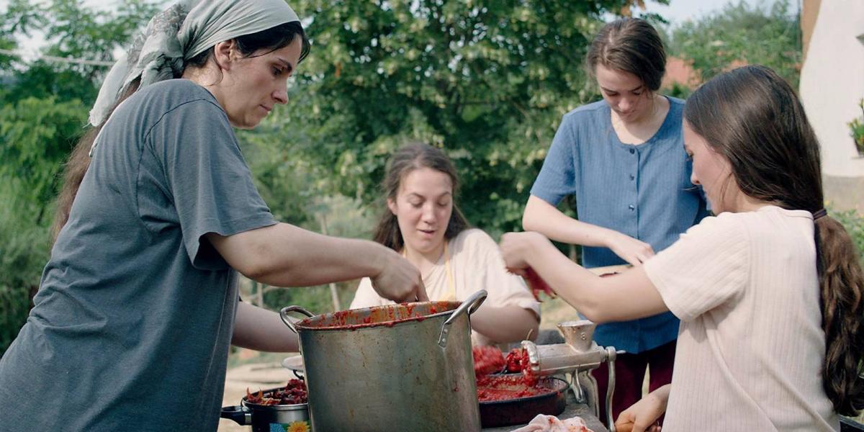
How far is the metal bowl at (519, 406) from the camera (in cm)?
225.6
